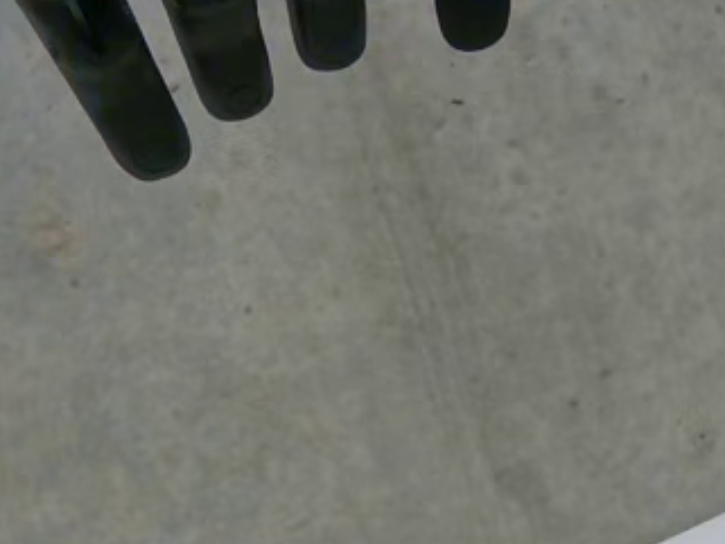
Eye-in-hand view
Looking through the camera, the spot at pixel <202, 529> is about 69.6 cm away.
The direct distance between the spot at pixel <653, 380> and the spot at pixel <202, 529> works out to 40.7 cm.
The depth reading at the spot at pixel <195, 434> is 69.7 cm.
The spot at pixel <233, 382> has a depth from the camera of 70.3 cm.
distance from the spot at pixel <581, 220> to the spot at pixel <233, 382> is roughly 32.1 cm
